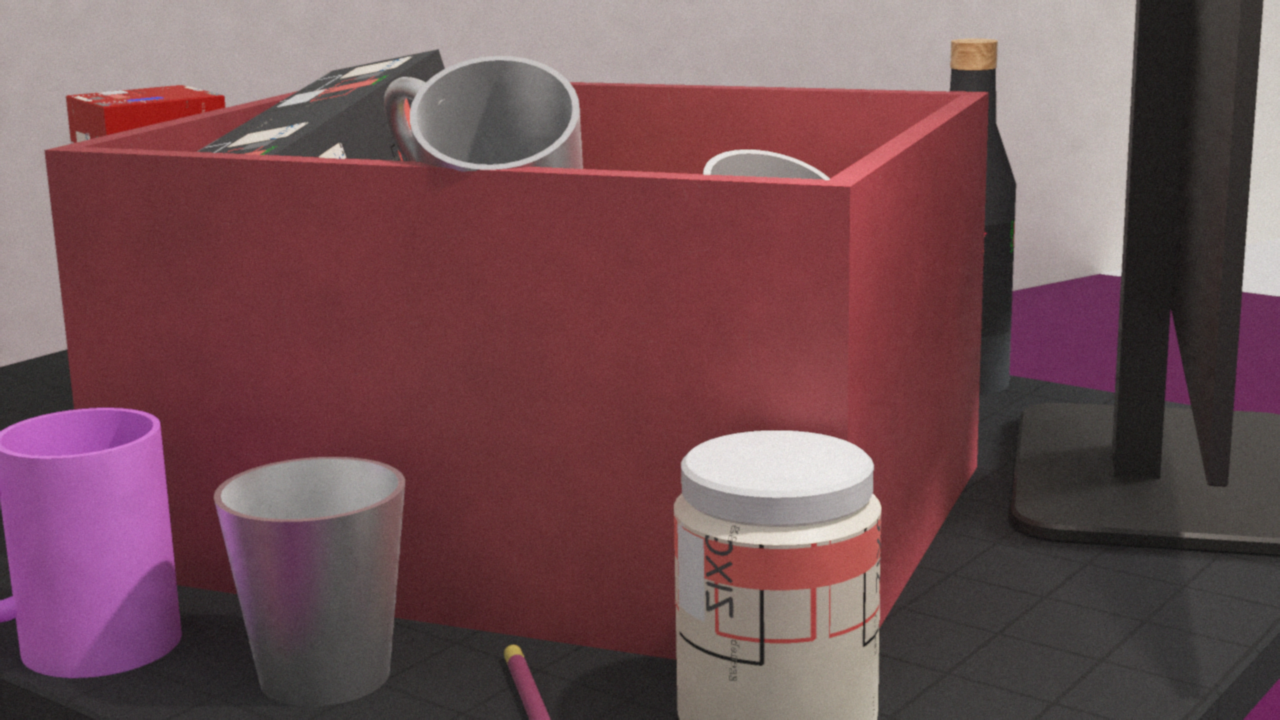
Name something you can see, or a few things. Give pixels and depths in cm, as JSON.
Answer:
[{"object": "cup", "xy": [316, 573], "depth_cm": 73.1}]

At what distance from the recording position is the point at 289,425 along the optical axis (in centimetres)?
83.7

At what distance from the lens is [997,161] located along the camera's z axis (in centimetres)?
113.6

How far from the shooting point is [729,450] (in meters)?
0.713

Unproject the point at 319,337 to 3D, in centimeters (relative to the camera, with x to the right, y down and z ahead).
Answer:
(-14.9, -1.0, 81.7)

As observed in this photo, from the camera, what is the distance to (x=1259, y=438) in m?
1.040

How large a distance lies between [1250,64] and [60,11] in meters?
3.318

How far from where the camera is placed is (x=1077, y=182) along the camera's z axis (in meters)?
5.295

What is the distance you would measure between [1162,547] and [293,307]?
1.496 ft

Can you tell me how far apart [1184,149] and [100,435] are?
568 mm

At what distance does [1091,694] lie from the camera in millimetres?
751

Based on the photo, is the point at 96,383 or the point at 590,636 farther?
the point at 96,383

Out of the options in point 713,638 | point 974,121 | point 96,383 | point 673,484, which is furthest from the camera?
point 974,121

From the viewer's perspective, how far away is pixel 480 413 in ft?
2.612

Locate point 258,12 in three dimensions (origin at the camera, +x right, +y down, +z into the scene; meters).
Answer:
(-0.832, -0.758, 3.819)

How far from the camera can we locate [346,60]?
395.2cm

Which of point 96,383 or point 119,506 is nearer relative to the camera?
point 119,506

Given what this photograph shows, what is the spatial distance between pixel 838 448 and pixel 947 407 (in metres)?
0.236
